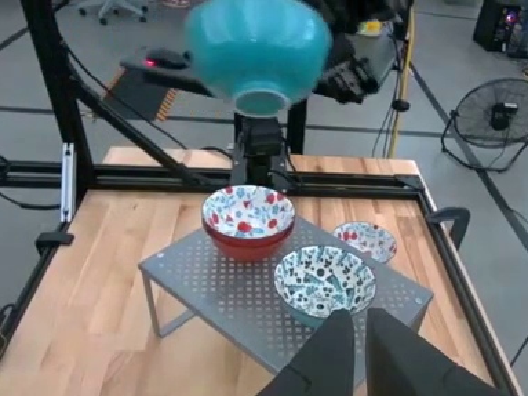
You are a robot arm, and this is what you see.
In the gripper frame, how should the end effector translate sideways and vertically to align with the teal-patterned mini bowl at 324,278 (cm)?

Move the gripper 0.5 centimetres left and 14.6 centimetres down.

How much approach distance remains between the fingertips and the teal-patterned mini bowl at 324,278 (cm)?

That'd be 35.7 centimetres.

